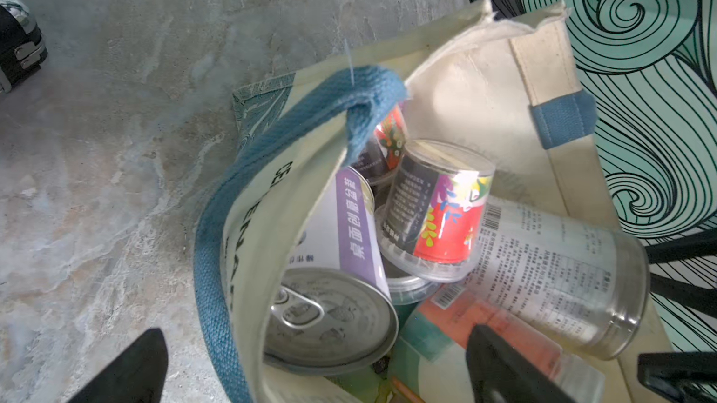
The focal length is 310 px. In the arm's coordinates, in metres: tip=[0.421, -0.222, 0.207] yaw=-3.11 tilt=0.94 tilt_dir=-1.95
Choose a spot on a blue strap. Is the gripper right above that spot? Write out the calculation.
Blue strap: at (565, 117)
Where the gripper would land: (203, 305)
Gap right in the image ~ 0.231 m
Gap up in the image ~ 0.131 m
Image right, in the arm's axes = (cos(yaw), sin(yaw)) = (cos(-3.11), sin(-3.11)) = (-1.000, -0.032)
Image up, in the arm's axes = (-sin(yaw), cos(yaw)) = (0.032, -1.000)
Move = gap right * image right + gap up * image up = 0.231 * (-1.000, -0.032) + 0.131 * (0.032, -1.000) = (-0.227, -0.138) m
New position = tip + move = (0.421, -0.222) + (-0.227, -0.138) = (0.194, -0.360) m
Distance to move = sqrt((-0.227)**2 + (-0.138)**2) = 0.266 m
Lined up (within 0.02 m)? 0.266 >= 0.02, so no
